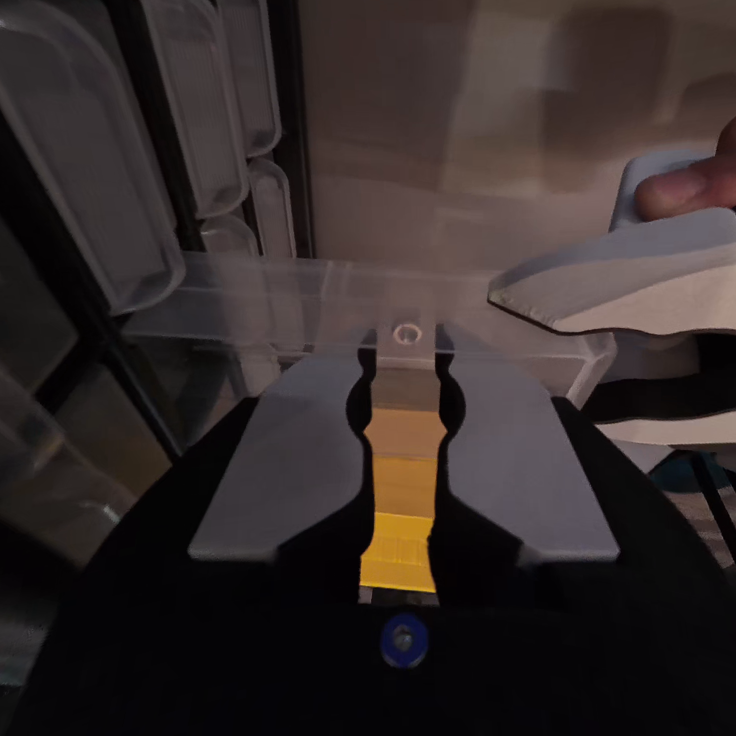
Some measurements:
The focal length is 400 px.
the spot at pixel (x=633, y=265) or the spot at pixel (x=317, y=302) farther away = spot at pixel (x=317, y=302)
closer to camera (the spot at pixel (x=601, y=506) vs the spot at pixel (x=153, y=454)) = spot at pixel (x=601, y=506)
the spot at pixel (x=17, y=184) depth estimate (inches) = 3.0
range the spot at pixel (x=317, y=302) to the spot at pixel (x=633, y=265) (inches) = 3.1
estimated depth of the spot at pixel (x=713, y=178) (inches) = 3.2
the spot at pixel (x=314, y=403) depth estimate (inches) = 3.7
